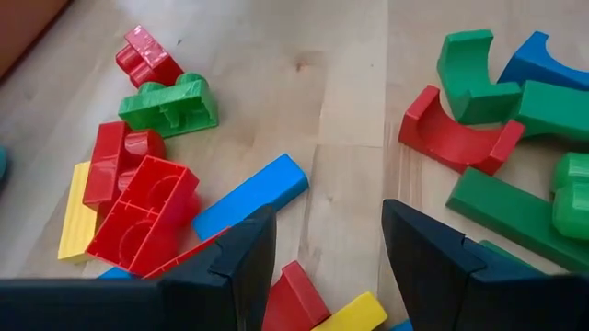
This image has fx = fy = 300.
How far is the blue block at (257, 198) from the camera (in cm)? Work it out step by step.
True span ~ 7.3 cm
Opposite edges: (200, 239), (300, 168)
Span in the image = sqrt((300 - 200)**2 + (239 - 168)**2) = 123 px
Distance = focal length * true span / span in the image = 300 * 7.3 / 123 = 17.8 cm
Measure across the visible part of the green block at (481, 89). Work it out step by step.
True span ~ 6.5 cm
Opposite edges: (462, 32), (493, 122)
Span in the image = sqrt((493 - 462)**2 + (122 - 32)**2) = 95 px
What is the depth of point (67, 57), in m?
0.310
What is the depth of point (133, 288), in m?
0.036
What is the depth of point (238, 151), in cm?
22.0
